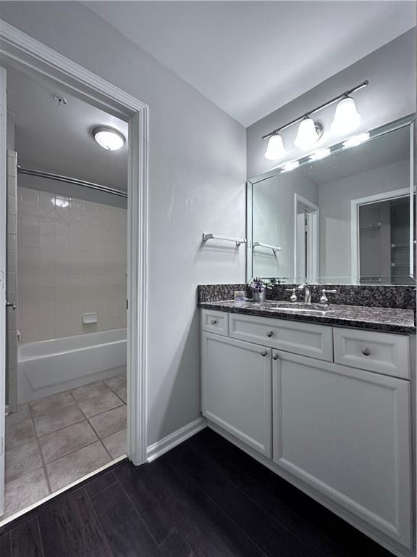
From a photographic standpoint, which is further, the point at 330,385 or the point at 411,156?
the point at 411,156

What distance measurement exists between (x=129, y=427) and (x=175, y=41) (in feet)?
7.21

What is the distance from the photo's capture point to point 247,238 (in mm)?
2020

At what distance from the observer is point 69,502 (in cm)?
108

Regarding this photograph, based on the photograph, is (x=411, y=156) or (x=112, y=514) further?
(x=411, y=156)

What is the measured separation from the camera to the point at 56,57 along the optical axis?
1029 millimetres

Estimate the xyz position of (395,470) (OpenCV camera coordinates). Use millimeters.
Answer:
(684, 700, 842)

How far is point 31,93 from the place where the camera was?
5.09 feet

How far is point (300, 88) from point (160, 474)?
2.58m

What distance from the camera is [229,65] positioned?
1437 millimetres

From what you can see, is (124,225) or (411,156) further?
(124,225)

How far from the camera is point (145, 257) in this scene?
133 cm

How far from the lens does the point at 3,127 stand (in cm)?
102

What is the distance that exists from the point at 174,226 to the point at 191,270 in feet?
1.04

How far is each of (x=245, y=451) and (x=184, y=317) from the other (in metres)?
0.89

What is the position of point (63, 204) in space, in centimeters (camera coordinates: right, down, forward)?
(-177, -89, 280)

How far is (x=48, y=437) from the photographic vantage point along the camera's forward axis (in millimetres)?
1541

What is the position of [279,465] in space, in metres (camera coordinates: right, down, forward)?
(0.37, 0.96, 1.19)

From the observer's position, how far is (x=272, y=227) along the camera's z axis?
1980 millimetres

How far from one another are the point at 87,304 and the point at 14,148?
179 centimetres

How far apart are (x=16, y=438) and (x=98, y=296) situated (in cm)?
181

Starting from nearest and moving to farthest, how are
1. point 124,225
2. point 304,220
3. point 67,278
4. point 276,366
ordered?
point 276,366 < point 304,220 < point 67,278 < point 124,225

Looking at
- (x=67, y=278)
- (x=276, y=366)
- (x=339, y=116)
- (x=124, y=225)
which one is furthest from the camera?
(x=124, y=225)
